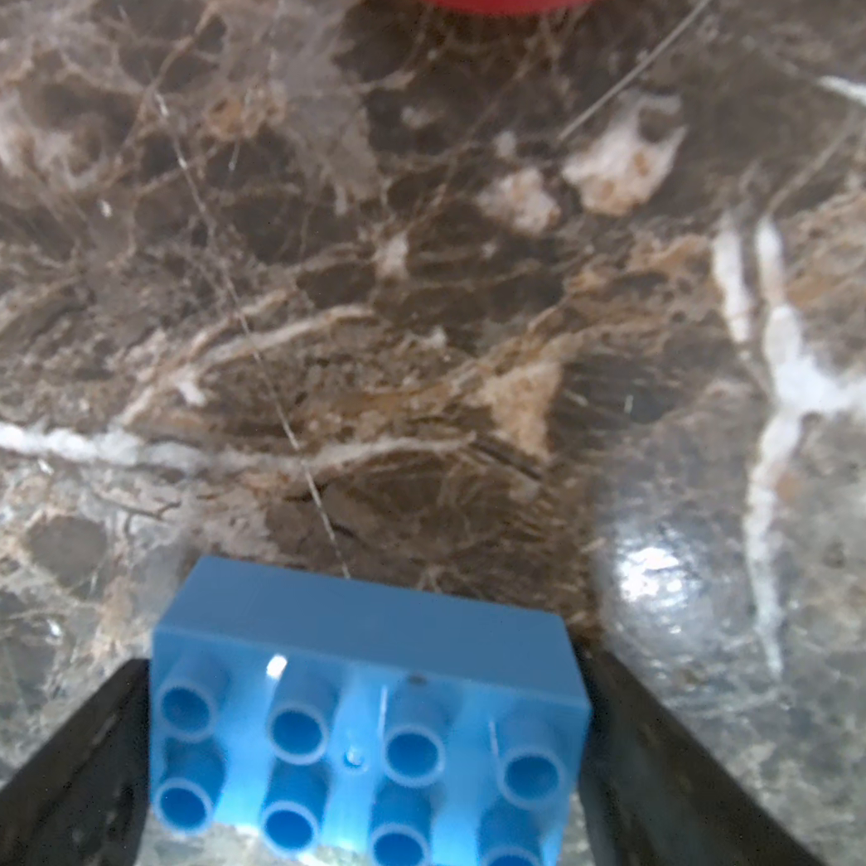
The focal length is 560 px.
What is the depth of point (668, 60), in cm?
7.6
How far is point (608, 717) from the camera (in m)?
0.085
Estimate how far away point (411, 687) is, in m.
0.079
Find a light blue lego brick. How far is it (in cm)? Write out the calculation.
Position in the image: (367, 717)
Edges: (152, 689), (579, 760)
Size in pixels = √((579 - 152)² + (760 - 689)²) = 433 px
Real size ≈ 6.1 cm
Depth = focal length · real size / size in pixels = 560 · 6.1 / 433 = 7.9 cm
